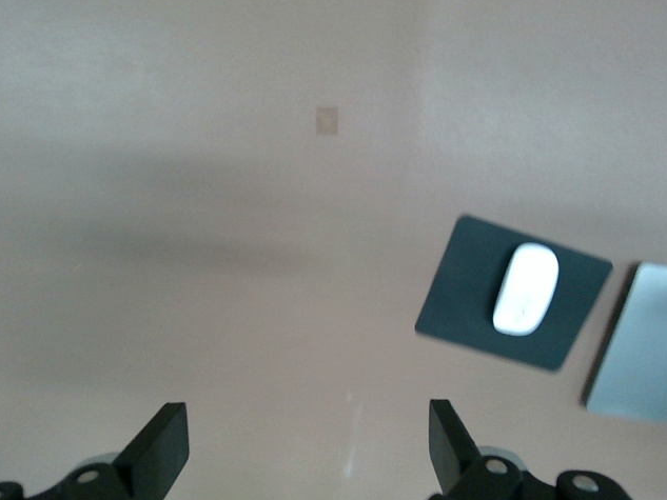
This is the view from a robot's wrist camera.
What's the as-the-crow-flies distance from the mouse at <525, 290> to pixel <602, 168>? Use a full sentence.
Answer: Pixel <602, 168> lies at a distance from the mouse at <525, 290> of about 6.4 in.
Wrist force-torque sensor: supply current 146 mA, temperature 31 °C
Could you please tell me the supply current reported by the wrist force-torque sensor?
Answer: 146 mA
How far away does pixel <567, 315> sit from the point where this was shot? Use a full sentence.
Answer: The camera is separated from pixel <567, 315> by 20.2 in.
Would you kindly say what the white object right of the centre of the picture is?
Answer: It is a white computer mouse.
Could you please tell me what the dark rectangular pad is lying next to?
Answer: A flat silver-grey object
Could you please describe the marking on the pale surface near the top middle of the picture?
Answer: A small, faint pinkish-brown rectangle
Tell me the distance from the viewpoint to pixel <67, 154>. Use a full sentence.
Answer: From the viewpoint of this photo, pixel <67, 154> is 18.1 in away.
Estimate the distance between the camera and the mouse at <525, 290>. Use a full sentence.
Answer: The mouse at <525, 290> is at a depth of 18.8 in.
